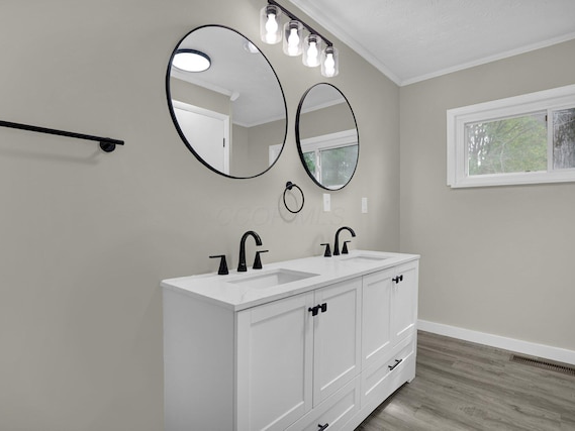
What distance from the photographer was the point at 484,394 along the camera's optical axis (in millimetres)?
2062

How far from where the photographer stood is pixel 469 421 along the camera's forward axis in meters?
1.78

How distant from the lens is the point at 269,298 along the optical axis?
113cm

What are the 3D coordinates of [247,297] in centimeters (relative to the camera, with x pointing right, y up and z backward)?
(-14, -28, -110)

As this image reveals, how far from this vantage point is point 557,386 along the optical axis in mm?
2189

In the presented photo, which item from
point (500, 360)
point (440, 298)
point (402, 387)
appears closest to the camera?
point (402, 387)

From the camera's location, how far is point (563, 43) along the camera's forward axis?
2.56 meters

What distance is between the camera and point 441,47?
107 inches

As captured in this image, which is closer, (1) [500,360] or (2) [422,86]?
(1) [500,360]

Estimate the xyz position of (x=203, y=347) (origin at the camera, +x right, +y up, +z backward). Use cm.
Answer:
(-30, -47, -115)

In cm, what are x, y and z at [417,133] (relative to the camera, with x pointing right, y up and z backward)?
(130, 82, -326)

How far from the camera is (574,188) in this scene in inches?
99.2

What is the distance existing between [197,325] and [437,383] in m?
1.82

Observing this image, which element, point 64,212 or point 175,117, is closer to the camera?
point 64,212

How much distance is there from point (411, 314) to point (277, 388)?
51.6 inches

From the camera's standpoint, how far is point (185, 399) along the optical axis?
125 centimetres

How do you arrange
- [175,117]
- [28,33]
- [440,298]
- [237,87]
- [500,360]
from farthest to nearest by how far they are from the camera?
[440,298]
[500,360]
[237,87]
[175,117]
[28,33]

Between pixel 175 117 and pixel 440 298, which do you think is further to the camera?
pixel 440 298

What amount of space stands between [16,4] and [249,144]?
1.04 m

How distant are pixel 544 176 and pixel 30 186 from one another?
3.32m

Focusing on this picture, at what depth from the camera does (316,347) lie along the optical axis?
1341 millimetres

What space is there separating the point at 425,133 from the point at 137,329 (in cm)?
303

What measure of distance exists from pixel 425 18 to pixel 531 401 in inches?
102
